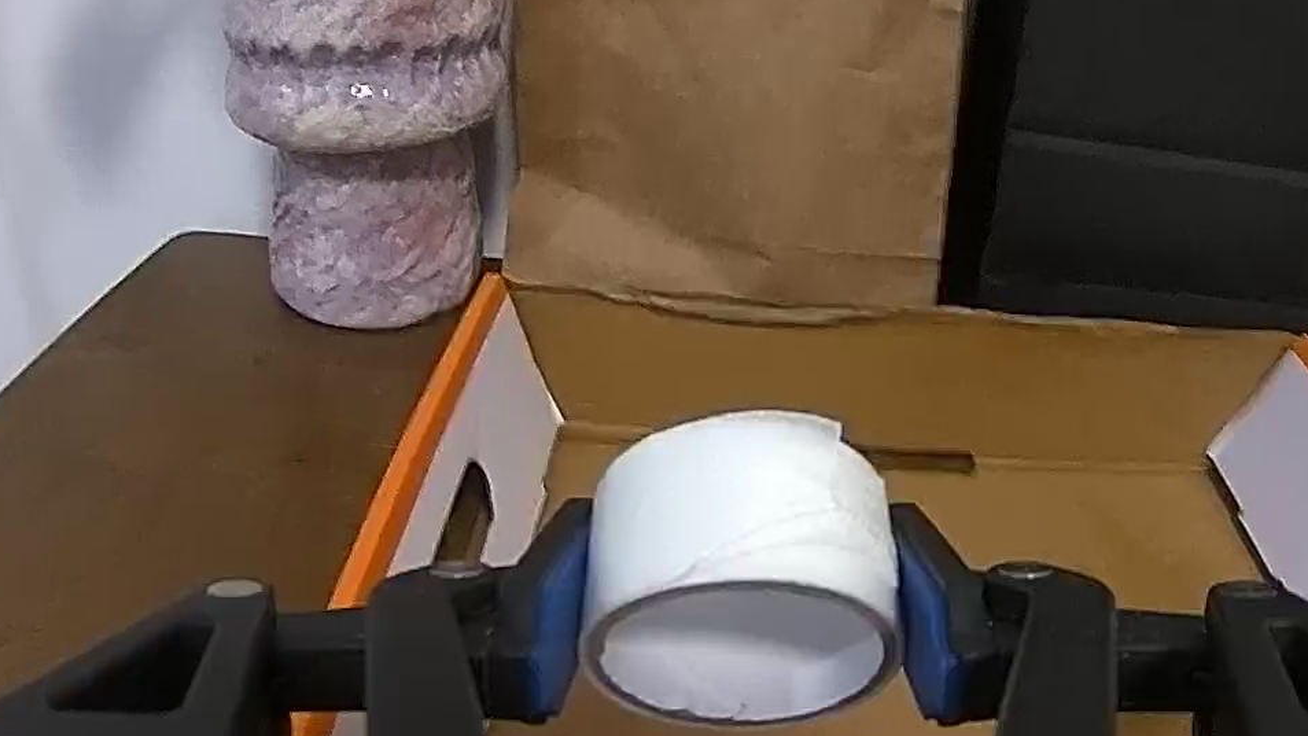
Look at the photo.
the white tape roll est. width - 38 millimeters
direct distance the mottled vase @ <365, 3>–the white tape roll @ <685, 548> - 337 millimeters
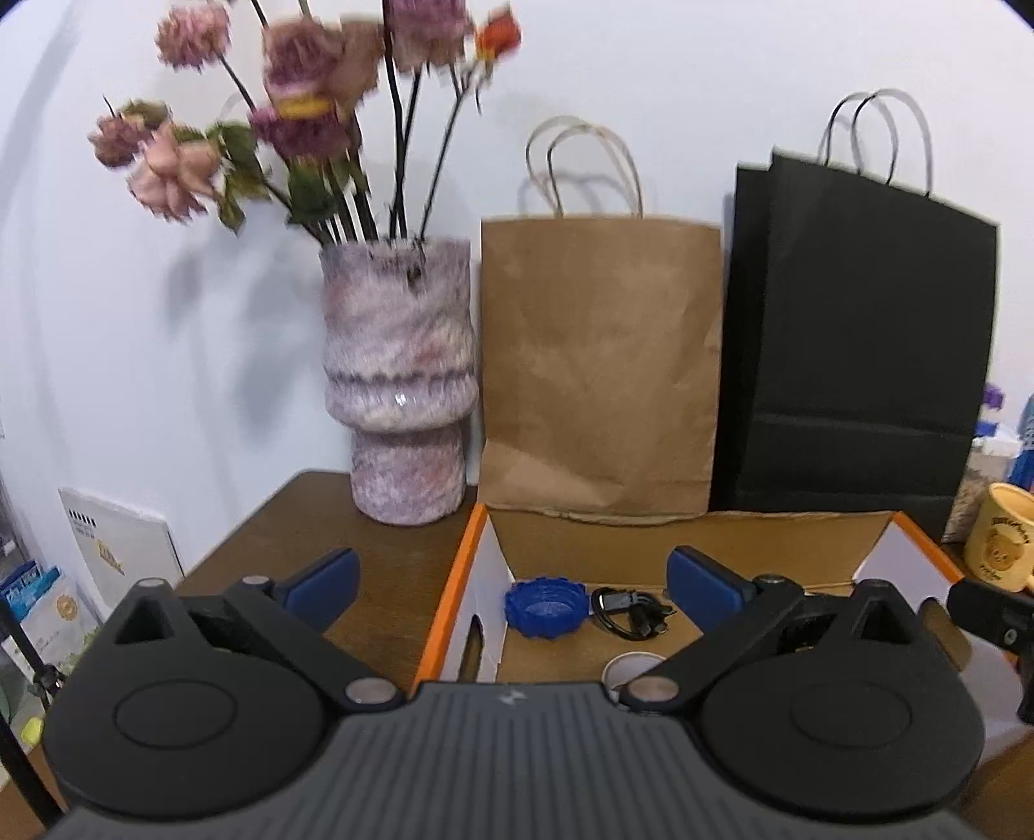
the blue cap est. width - 54 millimeters
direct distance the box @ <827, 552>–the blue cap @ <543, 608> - 226 millimeters
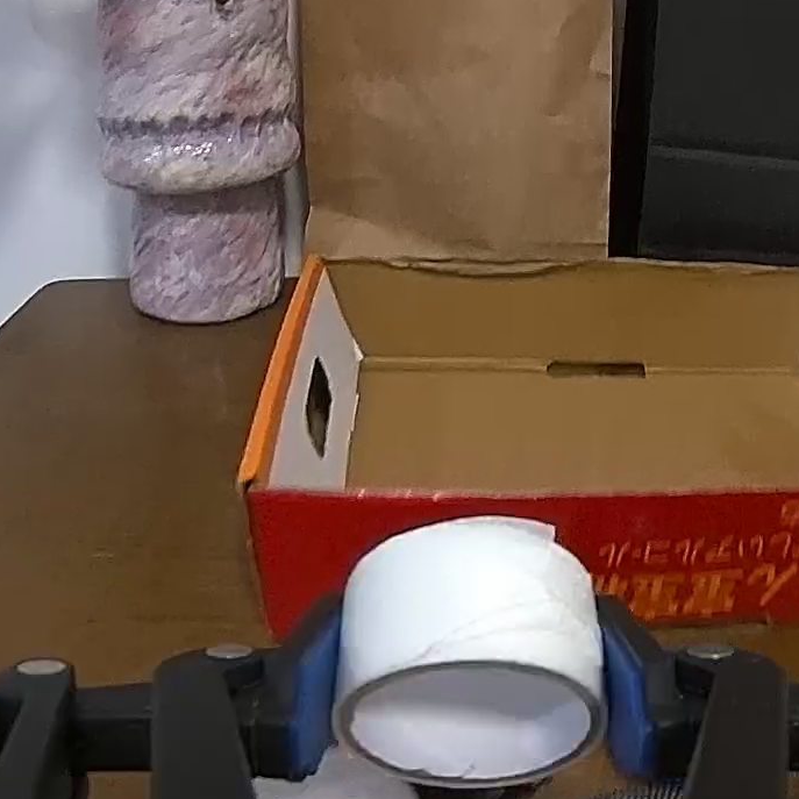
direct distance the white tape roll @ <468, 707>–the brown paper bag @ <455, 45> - 480 millimeters
